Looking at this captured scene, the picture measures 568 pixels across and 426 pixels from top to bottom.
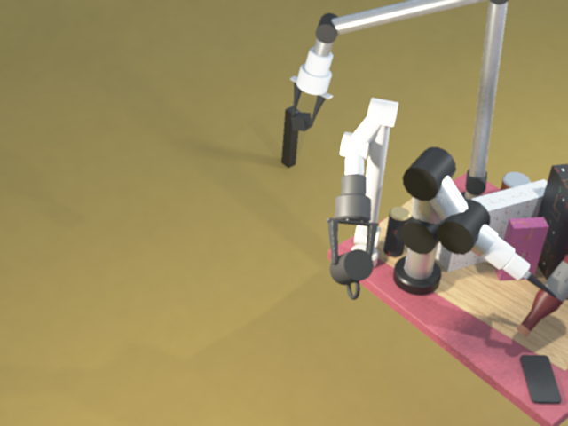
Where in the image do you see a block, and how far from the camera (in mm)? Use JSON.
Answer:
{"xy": [301, 122], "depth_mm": 2751}

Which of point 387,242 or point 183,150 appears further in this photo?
point 183,150

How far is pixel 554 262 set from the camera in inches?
101.54

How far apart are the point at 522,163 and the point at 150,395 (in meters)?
1.830

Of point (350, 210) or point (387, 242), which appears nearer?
point (350, 210)

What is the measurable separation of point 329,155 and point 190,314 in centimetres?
101.6

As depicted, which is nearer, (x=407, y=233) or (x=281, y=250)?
(x=407, y=233)

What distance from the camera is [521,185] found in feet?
9.022

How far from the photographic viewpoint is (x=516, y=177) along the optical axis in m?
2.776

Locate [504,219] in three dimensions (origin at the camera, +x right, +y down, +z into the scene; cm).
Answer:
(55.5, 1.7, 259.5)

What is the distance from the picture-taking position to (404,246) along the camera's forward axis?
8.687 feet

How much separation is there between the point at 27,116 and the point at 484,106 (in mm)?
2145

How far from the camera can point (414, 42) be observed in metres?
4.746

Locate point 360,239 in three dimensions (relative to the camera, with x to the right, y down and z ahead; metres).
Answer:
(0.191, 0.065, 2.564)

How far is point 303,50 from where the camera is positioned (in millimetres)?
4630

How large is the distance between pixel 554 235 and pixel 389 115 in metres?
0.629

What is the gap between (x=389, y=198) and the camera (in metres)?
3.854

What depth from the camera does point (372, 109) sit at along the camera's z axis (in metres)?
2.213

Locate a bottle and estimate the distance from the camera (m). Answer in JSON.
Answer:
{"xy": [547, 300], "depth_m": 2.364}
